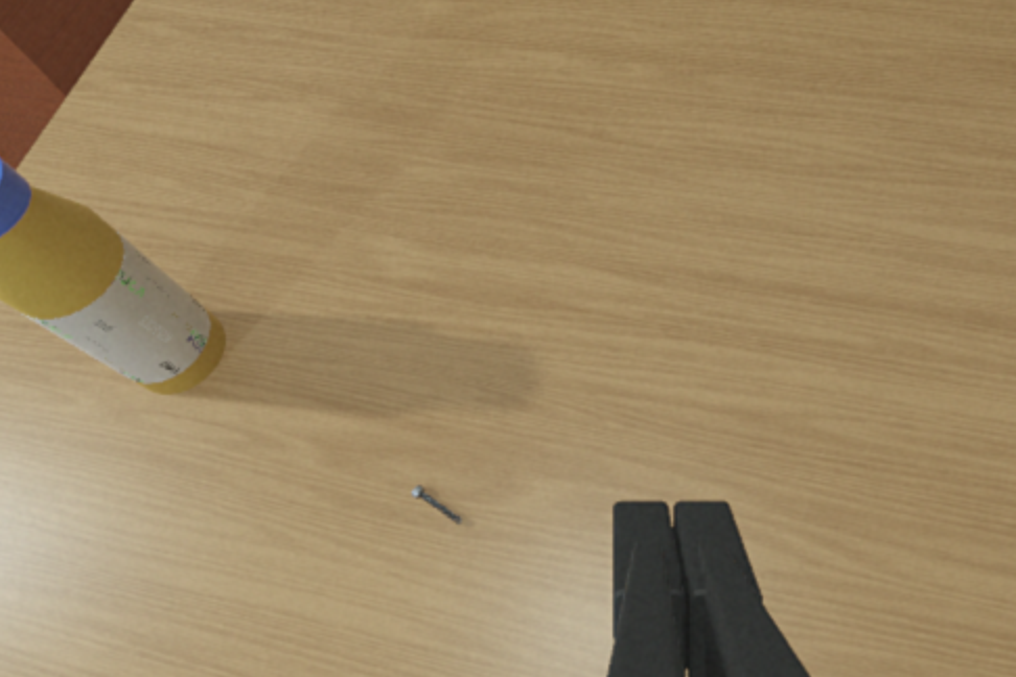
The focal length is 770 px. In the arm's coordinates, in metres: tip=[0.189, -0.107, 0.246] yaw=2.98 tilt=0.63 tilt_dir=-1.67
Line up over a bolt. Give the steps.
Bolt: at (435, 504)
Spot straight below the gripper: (664, 625)
Gap right in the image ≈ -0.090 m
Gap up in the image ≈ 0.045 m
Image right, in the arm's axes = (cos(yaw), sin(yaw)) = (cos(2.98), sin(2.98)) = (-0.987, 0.161)
Image up, in the arm's axes = (-sin(yaw), cos(yaw)) = (-0.161, -0.987)
Move = gap right × image right + gap up × image up = -0.090 × (-0.987, 0.161) + 0.045 × (-0.161, -0.987) = (0.082, -0.059) m
Target = tip + move = (0.189, -0.107) + (0.082, -0.059) = (0.271, -0.166) m
Distance to move = √(0.082² + (-0.059)²) = 0.101 m
Lined up before moving (within 0.02 m)? 0.101 ≥ 0.02, so no
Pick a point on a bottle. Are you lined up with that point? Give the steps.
Bottle: at (70, 272)
Spot straight below the gripper: (664, 625)
Gap right in the image ≈ -0.203 m
Gap up in the image ≈ 0.107 m
Image right, in the arm's axes = (cos(yaw), sin(yaw)) = (cos(2.98), sin(2.98)) = (-0.987, 0.161)
Image up, in the arm's axes = (-sin(yaw), cos(yaw)) = (-0.161, -0.987)
Move = gap right × image right + gap up × image up = -0.203 × (-0.987, 0.161) + 0.107 × (-0.161, -0.987) = (0.183, -0.138) m
Target = tip + move = (0.189, -0.107) + (0.183, -0.138) = (0.372, -0.245) m
Distance to move = √(0.183² + (-0.138)²) = 0.229 m
Lined up (within 0.02 m)? 0.229 ≥ 0.02, so no
